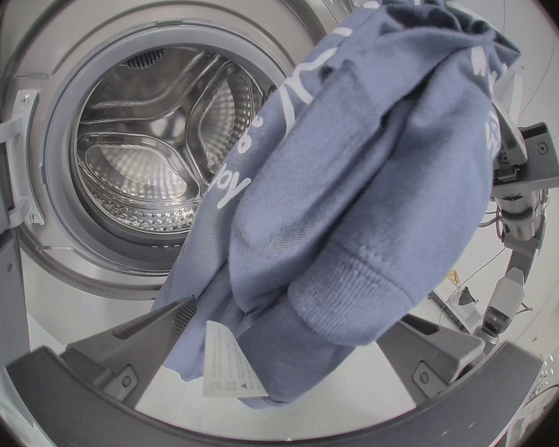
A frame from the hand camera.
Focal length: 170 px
### Which is closer: the spot at pixel (167, 266), the spot at pixel (237, 81)?
The spot at pixel (167, 266)

### Is the spot at pixel (148, 89) or the spot at pixel (196, 141) the nearer one?
The spot at pixel (148, 89)

### Which object lies further away from the lens, the spot at pixel (172, 201) or the spot at pixel (132, 234)?
The spot at pixel (172, 201)

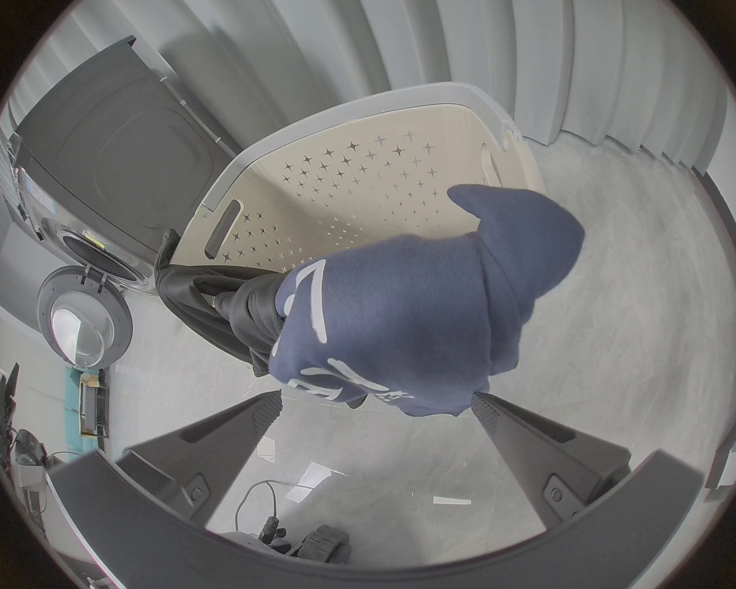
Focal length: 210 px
### Which is closer: the spot at pixel (341, 468), the spot at pixel (443, 122)?
The spot at pixel (443, 122)

### Is the spot at pixel (538, 329) or the spot at pixel (297, 161) the nearer one?
The spot at pixel (297, 161)

### Which object lies further away from the lens, the spot at pixel (380, 110) or the spot at pixel (344, 219)?
The spot at pixel (344, 219)

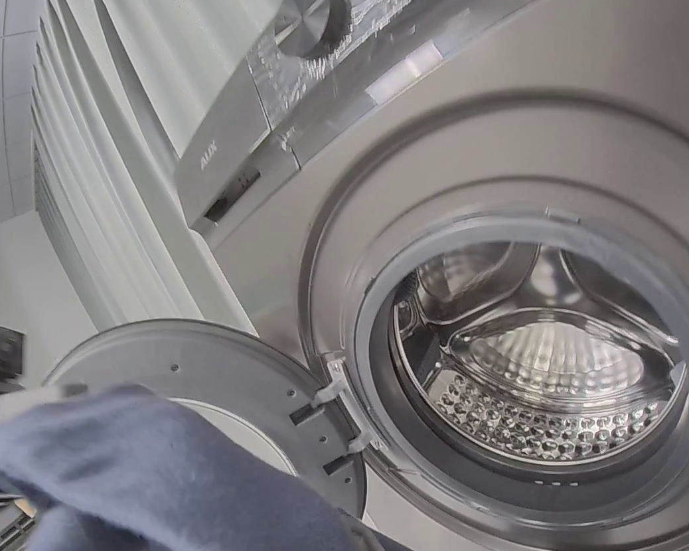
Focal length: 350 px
### Which is closer: the spot at pixel (150, 67), the spot at pixel (390, 101)?
The spot at pixel (390, 101)

### Is the spot at pixel (510, 406) or the spot at pixel (83, 129) the nearer one?
The spot at pixel (510, 406)

### Which object lies further away from the lens, the spot at pixel (273, 368) or the spot at pixel (457, 212)?
The spot at pixel (273, 368)

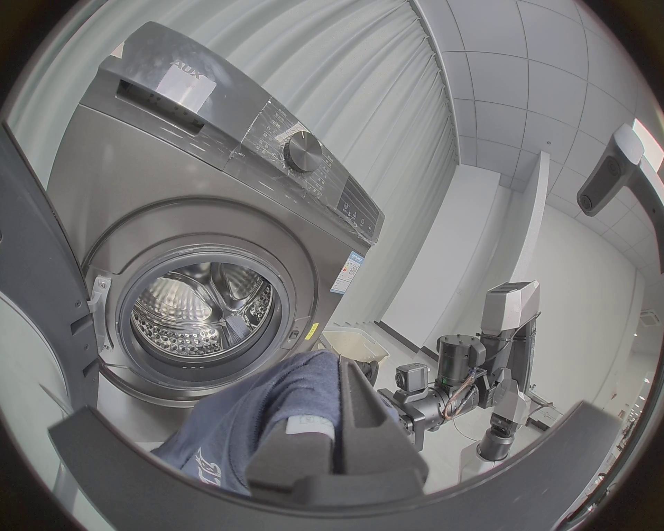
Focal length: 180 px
### Which is closer: the spot at pixel (234, 318), the spot at pixel (427, 337)?
The spot at pixel (234, 318)

### Is the spot at pixel (359, 244) or the spot at pixel (252, 152) the nearer one?
The spot at pixel (252, 152)

### Which object lies further away from the lens, the spot at pixel (413, 403) or the spot at pixel (425, 195)?
The spot at pixel (425, 195)

